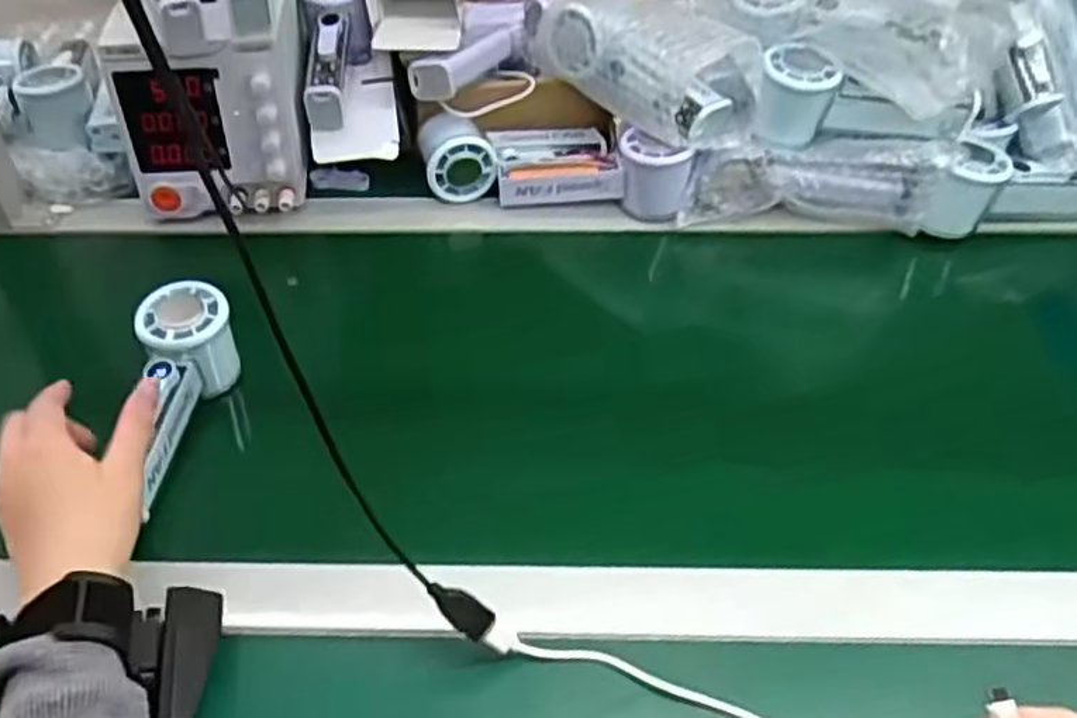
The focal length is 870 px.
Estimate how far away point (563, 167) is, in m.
0.70
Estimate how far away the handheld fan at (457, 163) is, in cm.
71.3
